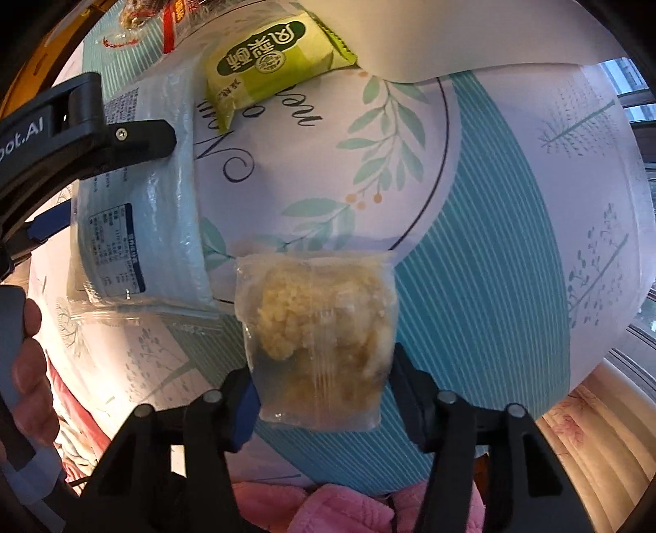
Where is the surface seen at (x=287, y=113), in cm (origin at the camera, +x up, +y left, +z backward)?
(7.1, 1.7, -8.8)

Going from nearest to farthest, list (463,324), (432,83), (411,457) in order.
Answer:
(432,83)
(463,324)
(411,457)

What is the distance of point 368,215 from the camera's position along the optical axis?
9.9cm

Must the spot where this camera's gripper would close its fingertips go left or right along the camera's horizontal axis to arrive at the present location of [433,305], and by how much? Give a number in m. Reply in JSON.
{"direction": "right", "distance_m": 0.047}

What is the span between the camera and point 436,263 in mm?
102

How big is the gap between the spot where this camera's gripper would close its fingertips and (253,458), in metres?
0.117

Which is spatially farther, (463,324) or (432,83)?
(463,324)

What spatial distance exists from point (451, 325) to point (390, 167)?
7.9 centimetres

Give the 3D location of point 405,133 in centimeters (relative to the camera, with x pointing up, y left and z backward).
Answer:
(6.2, -3.2, -8.8)

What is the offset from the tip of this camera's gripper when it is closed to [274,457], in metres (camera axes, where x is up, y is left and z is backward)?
(-0.093, 0.042, -0.020)

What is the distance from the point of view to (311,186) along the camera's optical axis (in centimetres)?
9.7

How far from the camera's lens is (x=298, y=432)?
14.0cm

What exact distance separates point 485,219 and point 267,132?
4.04 inches

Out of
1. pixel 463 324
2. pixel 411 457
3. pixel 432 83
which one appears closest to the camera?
pixel 432 83

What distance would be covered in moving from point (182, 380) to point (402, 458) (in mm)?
162

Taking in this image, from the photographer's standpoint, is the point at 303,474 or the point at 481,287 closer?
the point at 481,287

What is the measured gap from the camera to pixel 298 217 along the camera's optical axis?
0.332 feet

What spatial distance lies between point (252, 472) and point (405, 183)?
0.229 meters

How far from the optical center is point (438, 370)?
0.120m

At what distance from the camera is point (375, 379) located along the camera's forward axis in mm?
92

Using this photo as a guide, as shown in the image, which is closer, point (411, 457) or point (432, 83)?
point (432, 83)

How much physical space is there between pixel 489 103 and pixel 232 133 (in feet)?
0.397

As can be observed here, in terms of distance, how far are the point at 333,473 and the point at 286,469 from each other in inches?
1.42

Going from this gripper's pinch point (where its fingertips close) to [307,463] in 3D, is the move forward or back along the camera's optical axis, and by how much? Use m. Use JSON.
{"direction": "forward", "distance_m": 0.020}

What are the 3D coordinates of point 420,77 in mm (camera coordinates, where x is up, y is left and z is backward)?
(91, -41, -78)

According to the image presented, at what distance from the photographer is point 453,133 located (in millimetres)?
85

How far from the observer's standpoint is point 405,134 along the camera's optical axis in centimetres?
8.8
